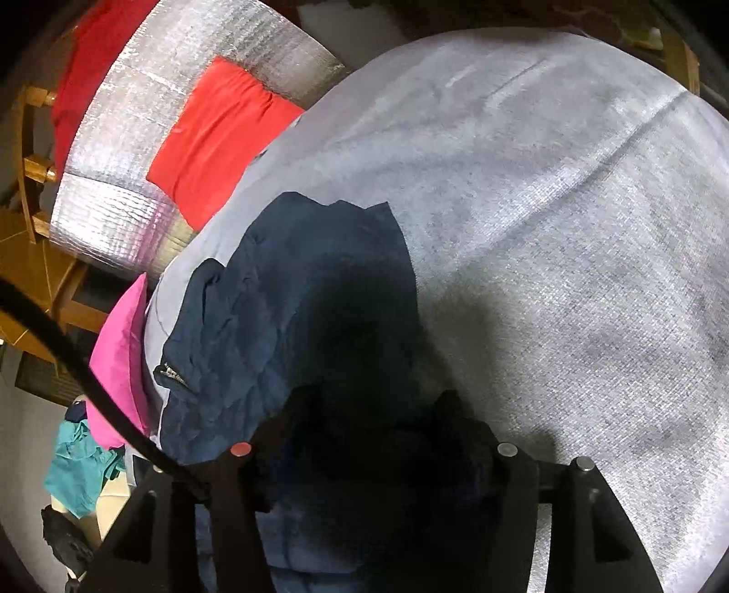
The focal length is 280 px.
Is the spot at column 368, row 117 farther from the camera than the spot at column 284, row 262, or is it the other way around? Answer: the spot at column 368, row 117
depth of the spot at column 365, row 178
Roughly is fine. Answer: 19 centimeters
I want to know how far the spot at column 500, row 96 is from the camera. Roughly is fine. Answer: 13 centimeters
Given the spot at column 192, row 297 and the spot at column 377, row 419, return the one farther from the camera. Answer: the spot at column 192, row 297
